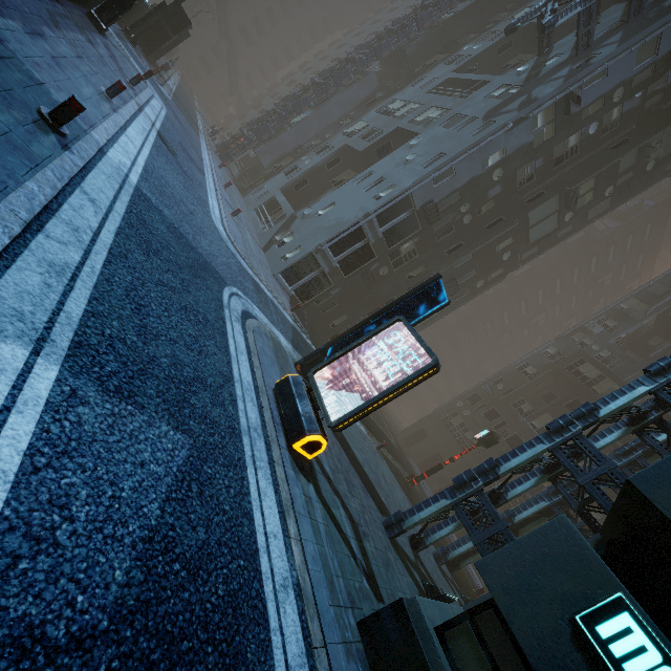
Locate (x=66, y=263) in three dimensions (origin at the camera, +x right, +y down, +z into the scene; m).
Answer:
(-3.13, -0.84, 3.90)

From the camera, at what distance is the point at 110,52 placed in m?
13.0

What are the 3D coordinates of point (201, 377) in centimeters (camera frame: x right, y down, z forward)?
(-208, 66, 521)

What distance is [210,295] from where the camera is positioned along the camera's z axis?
7.66 meters

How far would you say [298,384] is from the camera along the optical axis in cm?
753

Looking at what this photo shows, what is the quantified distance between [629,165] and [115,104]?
2840cm

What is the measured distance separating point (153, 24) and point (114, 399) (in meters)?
26.6

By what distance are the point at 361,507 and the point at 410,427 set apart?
28798 millimetres

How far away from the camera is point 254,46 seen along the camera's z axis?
62719 mm

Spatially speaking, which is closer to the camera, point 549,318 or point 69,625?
point 69,625

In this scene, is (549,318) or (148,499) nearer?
(148,499)

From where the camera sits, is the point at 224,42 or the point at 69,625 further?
the point at 224,42

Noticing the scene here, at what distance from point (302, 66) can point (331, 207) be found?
4934cm

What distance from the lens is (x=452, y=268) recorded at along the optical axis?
22062 millimetres

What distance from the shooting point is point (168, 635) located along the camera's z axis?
8.39ft

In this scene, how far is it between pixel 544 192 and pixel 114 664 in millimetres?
26953

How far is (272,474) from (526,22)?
85.0 ft

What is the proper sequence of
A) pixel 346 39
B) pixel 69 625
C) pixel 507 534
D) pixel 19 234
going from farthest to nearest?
pixel 346 39 → pixel 507 534 → pixel 19 234 → pixel 69 625

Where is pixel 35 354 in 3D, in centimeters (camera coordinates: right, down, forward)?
(-258, 17, 289)

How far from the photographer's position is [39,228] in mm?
3875

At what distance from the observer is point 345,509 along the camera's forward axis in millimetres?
7547

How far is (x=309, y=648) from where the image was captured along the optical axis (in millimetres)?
3957

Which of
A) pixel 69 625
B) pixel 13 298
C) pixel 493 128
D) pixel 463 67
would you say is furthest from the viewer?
pixel 463 67
